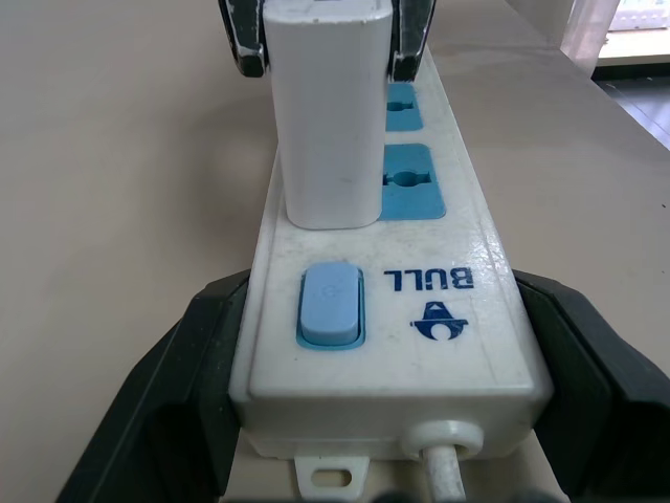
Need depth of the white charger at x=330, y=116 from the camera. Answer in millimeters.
79 millimeters.
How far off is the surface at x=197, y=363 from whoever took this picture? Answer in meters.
0.065 meters.
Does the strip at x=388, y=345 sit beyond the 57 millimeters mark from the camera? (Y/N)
Y.
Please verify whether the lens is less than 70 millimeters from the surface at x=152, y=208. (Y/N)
N.
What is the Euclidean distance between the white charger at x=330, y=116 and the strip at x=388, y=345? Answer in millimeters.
44 millimeters.
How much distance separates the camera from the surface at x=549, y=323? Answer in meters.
0.075 meters.
